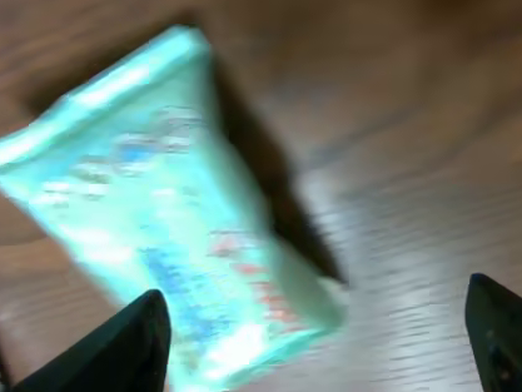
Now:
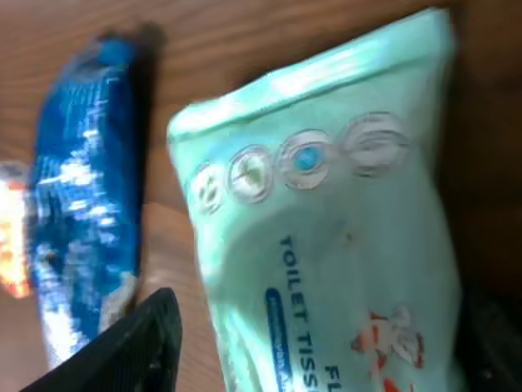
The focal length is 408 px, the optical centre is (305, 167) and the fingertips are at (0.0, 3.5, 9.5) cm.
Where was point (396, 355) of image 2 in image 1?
[243, 248]
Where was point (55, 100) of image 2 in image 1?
out of view
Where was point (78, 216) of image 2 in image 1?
out of view
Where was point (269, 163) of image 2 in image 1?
[103, 165]
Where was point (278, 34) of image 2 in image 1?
[32, 66]
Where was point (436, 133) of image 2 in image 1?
[220, 111]
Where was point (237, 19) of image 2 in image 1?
out of view
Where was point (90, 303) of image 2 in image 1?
out of view
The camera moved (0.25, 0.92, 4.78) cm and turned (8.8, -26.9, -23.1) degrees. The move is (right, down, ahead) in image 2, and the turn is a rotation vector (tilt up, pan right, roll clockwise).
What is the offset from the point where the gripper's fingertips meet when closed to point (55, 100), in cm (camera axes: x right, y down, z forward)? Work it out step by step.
In image 1: out of view, so can't triangulate
Depth ≈ 17.5 cm
Right of the camera = (x - centre x) × depth / focal length = (55 - 305) × 17.5 / 408 = -10.7 cm
Down from the camera = (y - centre y) × depth / focal length = (100 - 167) × 17.5 / 408 = -2.9 cm
Offset = (right, down, depth) - fingertips = (-10.7, -2.9, 17.5) - (0.0, 3.5, 9.5) = (-10.7, -6.4, 8.0) cm
If I closed now, would that point be between the fingertips? no
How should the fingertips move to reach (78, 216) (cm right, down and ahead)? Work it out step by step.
In image 1: out of view, so can't triangulate
Depth ≈ 17.4 cm
Right of the camera = (x - centre x) × depth / focal length = (78 - 305) × 17.4 / 408 = -9.7 cm
Down from the camera = (y - centre y) × depth / focal length = (216 - 167) × 17.4 / 408 = 2.1 cm
Offset = (right, down, depth) - fingertips = (-9.7, 2.1, 17.4) - (0.0, 3.5, 9.5) = (-9.7, -1.4, 7.9) cm
If I closed now, would that point be between the fingertips? no
